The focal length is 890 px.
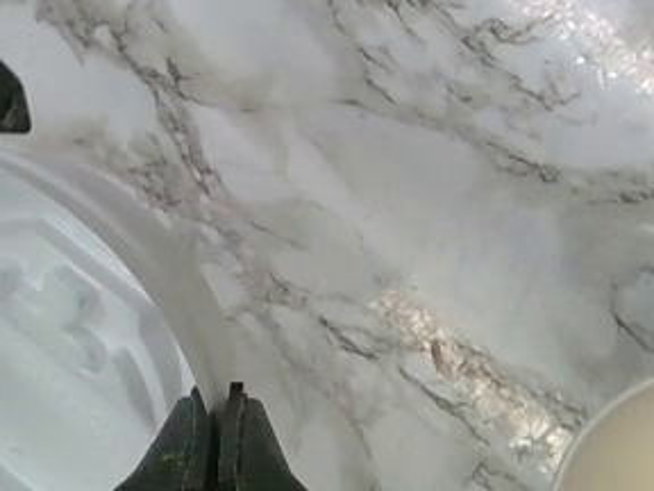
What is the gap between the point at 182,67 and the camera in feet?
1.413

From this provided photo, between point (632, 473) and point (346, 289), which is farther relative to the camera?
point (346, 289)

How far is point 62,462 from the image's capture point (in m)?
0.167

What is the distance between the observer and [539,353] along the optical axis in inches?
13.35

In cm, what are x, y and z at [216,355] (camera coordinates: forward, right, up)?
(14.0, -1.8, -1.7)

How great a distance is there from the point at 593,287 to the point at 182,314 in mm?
228

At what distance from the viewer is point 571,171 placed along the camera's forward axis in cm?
33.9

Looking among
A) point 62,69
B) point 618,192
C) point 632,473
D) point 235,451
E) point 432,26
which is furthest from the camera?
point 62,69

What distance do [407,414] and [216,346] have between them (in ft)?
0.764

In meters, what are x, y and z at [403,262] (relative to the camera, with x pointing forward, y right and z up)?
(0.369, 0.030, -0.007)

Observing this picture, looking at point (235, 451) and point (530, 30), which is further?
point (530, 30)

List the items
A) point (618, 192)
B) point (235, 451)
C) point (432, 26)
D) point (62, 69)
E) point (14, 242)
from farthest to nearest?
point (62, 69), point (432, 26), point (618, 192), point (14, 242), point (235, 451)

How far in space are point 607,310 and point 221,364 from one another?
0.728 ft

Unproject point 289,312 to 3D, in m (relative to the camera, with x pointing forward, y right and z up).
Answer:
(0.393, -0.017, -0.030)

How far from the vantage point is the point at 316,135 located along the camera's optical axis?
1.286 feet

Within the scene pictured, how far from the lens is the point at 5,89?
7.55 inches

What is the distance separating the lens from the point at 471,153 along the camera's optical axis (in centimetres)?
35.8

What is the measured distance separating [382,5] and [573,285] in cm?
14.1

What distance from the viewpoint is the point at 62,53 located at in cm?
47.0

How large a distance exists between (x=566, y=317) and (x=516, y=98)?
0.085 metres

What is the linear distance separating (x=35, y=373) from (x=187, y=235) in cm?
26.2

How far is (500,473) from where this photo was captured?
34.3 centimetres

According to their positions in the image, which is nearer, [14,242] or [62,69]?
[14,242]
